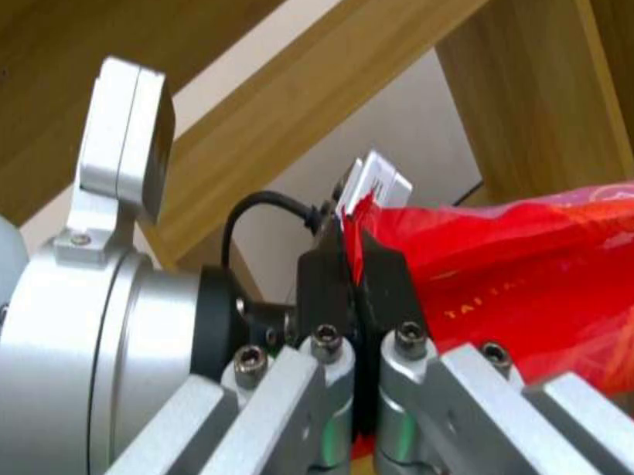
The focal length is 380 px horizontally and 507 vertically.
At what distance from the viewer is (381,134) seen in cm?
96.1

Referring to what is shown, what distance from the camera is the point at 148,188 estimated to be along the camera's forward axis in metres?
0.14

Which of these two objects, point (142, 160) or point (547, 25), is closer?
point (142, 160)

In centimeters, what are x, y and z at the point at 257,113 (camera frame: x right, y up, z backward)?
(-6.8, 10.7, -43.1)

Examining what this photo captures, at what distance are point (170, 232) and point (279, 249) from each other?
515 mm

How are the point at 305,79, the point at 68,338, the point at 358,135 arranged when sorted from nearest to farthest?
the point at 68,338 < the point at 305,79 < the point at 358,135

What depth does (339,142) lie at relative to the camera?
942 mm

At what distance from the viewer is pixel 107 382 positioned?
4.26 inches

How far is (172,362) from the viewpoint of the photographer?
0.381 ft

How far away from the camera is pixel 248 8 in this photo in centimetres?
61.7

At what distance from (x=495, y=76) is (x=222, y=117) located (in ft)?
1.69

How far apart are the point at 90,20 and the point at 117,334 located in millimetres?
615

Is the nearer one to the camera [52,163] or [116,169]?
[116,169]

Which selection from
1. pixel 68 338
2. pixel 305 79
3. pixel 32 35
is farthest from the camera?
pixel 32 35

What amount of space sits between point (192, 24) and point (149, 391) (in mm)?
591

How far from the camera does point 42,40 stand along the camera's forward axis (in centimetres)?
56.9

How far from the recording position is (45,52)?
572 millimetres

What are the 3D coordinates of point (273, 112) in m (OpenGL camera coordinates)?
(-0.051, 0.108, -0.434)

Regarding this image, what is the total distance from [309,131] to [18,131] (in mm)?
489

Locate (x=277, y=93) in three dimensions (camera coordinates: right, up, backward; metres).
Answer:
(-0.045, 0.124, -0.432)

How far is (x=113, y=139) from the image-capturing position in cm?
12.7

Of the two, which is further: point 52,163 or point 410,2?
point 52,163

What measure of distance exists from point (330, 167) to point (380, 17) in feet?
1.70
